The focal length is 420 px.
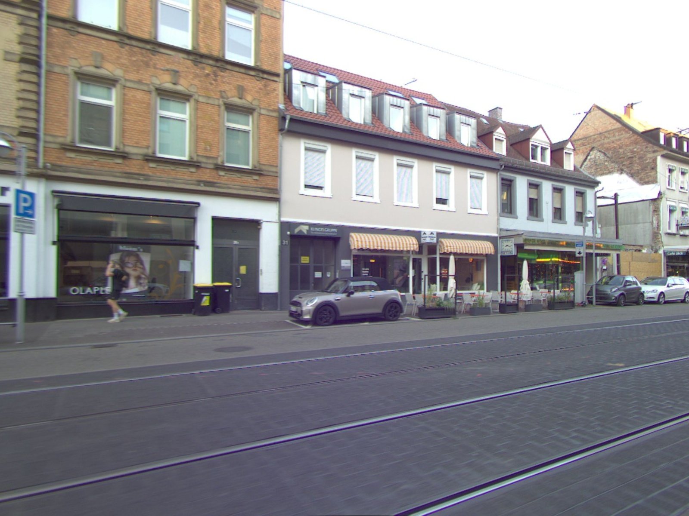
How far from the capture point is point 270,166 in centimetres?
1662

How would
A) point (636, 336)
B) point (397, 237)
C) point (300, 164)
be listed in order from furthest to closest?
point (397, 237)
point (300, 164)
point (636, 336)

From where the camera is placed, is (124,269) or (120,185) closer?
(124,269)

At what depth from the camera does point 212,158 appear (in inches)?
612

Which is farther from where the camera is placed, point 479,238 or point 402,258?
point 479,238

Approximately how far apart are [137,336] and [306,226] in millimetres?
8247

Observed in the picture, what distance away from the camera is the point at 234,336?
398 inches

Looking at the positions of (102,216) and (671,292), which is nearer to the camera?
(102,216)

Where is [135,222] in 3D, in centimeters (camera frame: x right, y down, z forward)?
(-808, -132, 1672)

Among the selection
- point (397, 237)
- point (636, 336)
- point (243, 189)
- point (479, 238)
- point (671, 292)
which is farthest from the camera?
point (671, 292)

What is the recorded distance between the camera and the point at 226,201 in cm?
1578

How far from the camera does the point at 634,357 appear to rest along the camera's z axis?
21.9ft

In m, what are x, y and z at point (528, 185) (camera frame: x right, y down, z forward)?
(10.79, -4.10, 24.44)

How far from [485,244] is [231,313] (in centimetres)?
1345

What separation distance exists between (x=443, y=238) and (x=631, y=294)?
10.6 meters

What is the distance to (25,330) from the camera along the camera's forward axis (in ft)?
35.5

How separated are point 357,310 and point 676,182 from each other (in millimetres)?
33180

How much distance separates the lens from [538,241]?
22.0 m

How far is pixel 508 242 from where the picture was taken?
2198cm

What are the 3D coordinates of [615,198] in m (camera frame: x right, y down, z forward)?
(22.16, -4.65, 33.83)

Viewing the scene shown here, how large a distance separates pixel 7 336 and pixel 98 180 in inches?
218

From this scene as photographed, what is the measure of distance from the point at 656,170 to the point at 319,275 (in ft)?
93.4

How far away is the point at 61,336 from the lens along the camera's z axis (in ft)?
33.2
